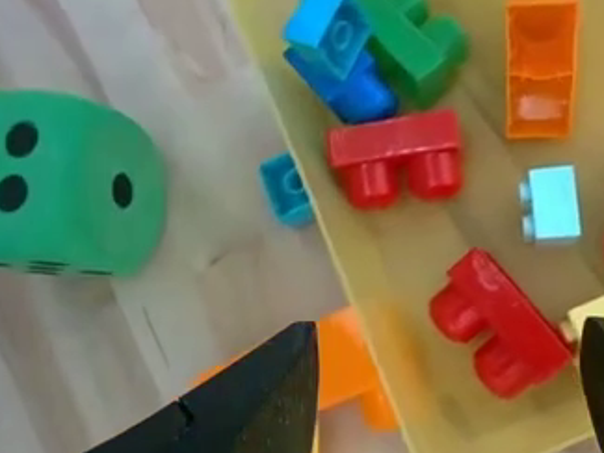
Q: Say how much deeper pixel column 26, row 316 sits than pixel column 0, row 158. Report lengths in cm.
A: Around 7.6 centimetres deeper.
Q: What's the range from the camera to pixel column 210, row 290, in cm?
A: 33.8 centimetres from the camera.
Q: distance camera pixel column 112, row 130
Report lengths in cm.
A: The depth is 31.6 centimetres.
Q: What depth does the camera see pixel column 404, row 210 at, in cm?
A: I'd say 30.9 centimetres.
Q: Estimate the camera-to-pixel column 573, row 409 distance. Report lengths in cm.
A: 26.0 centimetres.
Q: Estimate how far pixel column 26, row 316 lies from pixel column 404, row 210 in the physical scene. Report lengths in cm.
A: My estimate is 22.4 centimetres.
